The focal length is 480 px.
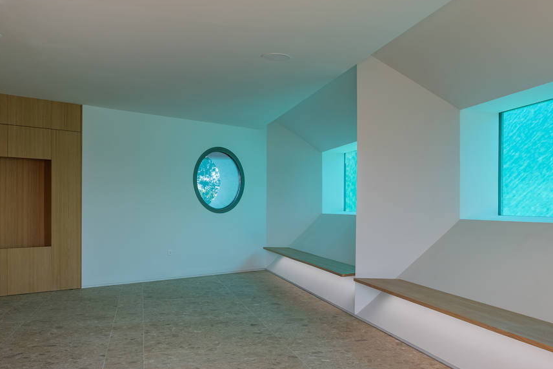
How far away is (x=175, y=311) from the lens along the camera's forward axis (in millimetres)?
5482

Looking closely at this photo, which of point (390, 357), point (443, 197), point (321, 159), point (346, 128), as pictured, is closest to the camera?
point (390, 357)

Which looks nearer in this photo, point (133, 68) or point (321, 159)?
point (133, 68)

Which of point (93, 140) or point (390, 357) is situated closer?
point (390, 357)

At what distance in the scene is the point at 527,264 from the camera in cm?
341

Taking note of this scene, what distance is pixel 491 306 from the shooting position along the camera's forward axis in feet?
11.5

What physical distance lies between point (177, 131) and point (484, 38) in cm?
548

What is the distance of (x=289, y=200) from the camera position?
8576 mm

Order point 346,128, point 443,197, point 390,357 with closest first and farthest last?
point 390,357
point 443,197
point 346,128

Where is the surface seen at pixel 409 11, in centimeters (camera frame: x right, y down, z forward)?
(101, -131, 352)

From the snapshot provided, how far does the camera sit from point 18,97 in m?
6.78

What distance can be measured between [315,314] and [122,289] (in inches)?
121

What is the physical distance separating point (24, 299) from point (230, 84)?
148 inches

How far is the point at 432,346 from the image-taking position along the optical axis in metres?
3.67

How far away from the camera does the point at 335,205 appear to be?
28.0ft

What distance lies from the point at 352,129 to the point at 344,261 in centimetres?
191

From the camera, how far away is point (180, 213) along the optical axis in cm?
791

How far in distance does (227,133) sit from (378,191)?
4225 millimetres

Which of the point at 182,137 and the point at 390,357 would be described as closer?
the point at 390,357

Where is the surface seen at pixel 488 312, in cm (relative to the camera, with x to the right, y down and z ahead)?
(152, 91, 326)

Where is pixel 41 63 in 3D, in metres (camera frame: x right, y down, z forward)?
(-2.40, -1.25, 5.18)

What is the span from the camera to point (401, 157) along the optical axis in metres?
4.73

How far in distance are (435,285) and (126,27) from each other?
136 inches
